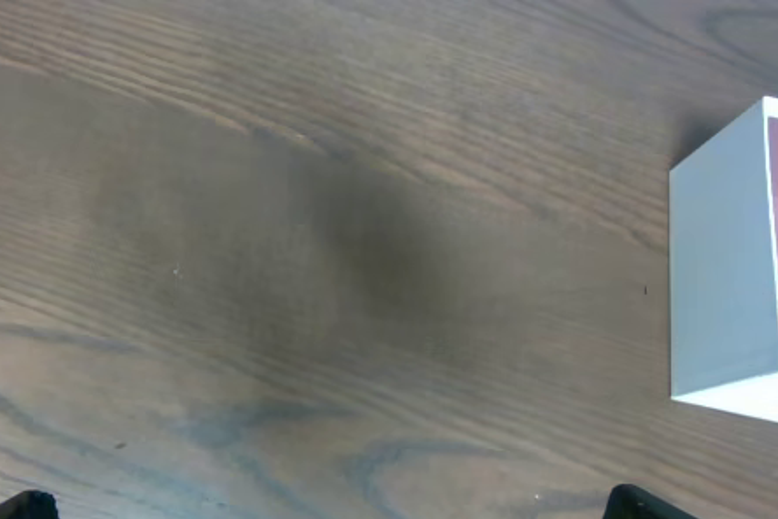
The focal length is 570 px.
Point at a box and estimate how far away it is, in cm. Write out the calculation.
Location: (731, 184)
Endpoints: (771, 99), (771, 419)
Apparent size = 419 − 99 = 320 px
True size ≈ 21.3 cm
Depth = focal length × true size ÷ apparent size = 570 × 21.3 ÷ 320 = 37.9 cm
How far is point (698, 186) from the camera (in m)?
0.412
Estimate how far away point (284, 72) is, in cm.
44.1
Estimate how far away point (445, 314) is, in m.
0.397
